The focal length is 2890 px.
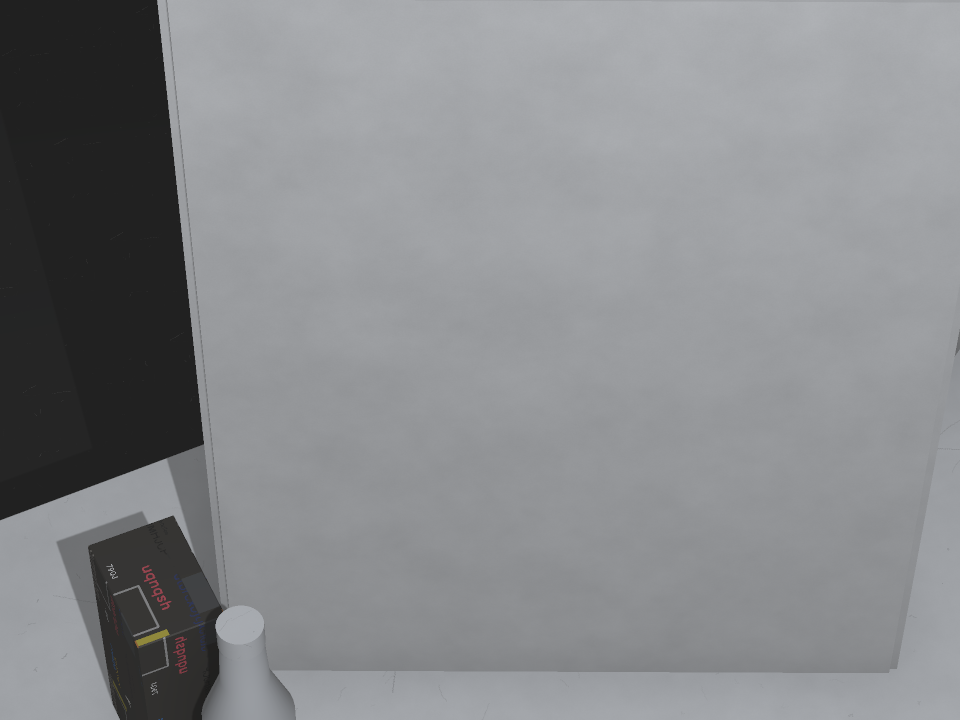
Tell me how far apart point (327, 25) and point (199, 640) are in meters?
0.460

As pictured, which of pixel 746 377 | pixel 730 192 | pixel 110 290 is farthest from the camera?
pixel 110 290

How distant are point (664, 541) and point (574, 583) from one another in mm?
75

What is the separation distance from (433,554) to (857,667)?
324mm

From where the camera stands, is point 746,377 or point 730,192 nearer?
point 730,192

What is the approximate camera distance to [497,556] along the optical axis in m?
1.948

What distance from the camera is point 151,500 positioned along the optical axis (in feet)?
7.052

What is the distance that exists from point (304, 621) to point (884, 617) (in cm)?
40.1

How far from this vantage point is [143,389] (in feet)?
10.289

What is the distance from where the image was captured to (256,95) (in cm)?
163.7

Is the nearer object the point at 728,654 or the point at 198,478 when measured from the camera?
the point at 728,654

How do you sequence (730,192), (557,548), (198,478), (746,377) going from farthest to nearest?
(198,478) > (557,548) > (746,377) > (730,192)

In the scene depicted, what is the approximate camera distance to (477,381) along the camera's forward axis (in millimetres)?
1817

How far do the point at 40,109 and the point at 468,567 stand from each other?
162.3cm

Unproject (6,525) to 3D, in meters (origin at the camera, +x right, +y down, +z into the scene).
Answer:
(-0.349, 0.122, 2.133)

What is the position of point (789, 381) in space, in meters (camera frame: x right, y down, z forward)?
(0.194, 0.014, 1.816)

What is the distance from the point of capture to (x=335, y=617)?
1.999 meters

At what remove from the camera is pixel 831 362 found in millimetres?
1802

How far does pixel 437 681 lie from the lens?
2.040 metres

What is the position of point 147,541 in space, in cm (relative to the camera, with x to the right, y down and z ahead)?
(-21.8, 11.9, 189.4)

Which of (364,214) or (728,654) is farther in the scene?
(728,654)

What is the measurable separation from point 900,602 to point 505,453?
314mm

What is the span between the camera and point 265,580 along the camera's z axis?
196.9 centimetres
